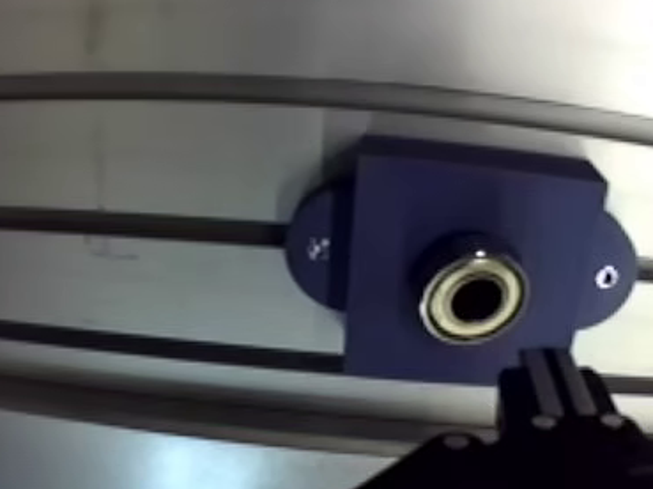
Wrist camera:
Vertical direction in the photo, the metal bearing to the dark blue housing: up.
Answer: to be horizontally centred in the photo, the metal bearing moves left.
